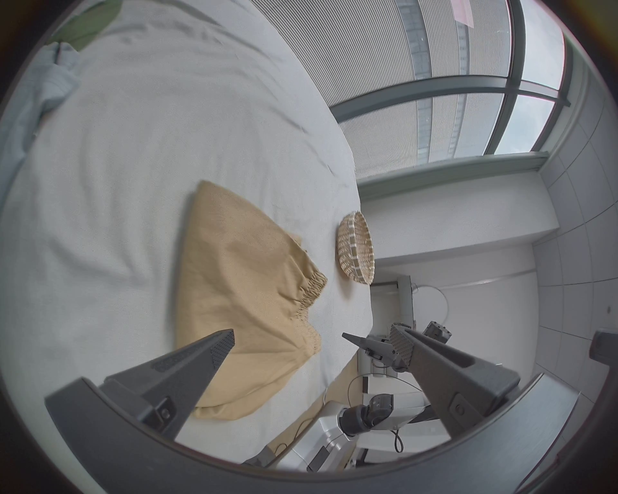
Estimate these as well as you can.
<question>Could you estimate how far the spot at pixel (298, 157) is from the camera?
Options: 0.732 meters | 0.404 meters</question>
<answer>0.404 meters</answer>
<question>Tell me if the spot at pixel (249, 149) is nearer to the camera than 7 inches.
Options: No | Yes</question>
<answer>No</answer>
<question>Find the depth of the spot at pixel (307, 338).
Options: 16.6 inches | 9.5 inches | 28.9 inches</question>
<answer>9.5 inches</answer>
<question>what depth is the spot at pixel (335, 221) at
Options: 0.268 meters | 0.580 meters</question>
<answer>0.580 meters</answer>
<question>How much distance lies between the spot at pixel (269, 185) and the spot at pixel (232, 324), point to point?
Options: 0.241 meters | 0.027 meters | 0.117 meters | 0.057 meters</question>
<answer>0.241 meters</answer>
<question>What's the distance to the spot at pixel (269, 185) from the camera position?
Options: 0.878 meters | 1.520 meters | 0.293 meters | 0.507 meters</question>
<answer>0.293 meters</answer>
